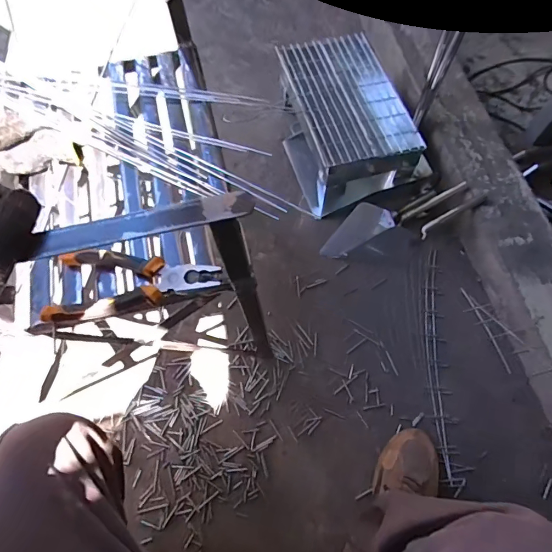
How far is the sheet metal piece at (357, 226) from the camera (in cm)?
95.8
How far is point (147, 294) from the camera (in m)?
0.454
